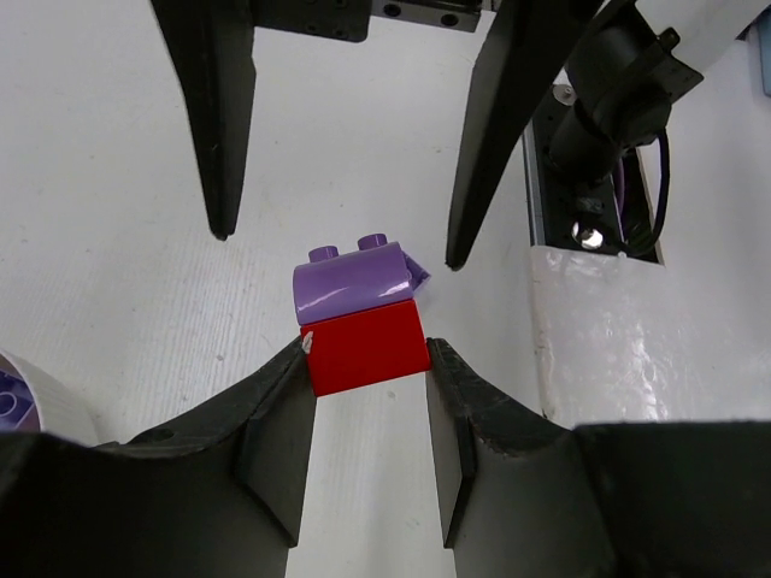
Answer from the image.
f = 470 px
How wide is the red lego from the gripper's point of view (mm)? About 19 mm.
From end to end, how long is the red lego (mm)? About 31 mm.
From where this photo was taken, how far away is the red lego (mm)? About 125 mm.
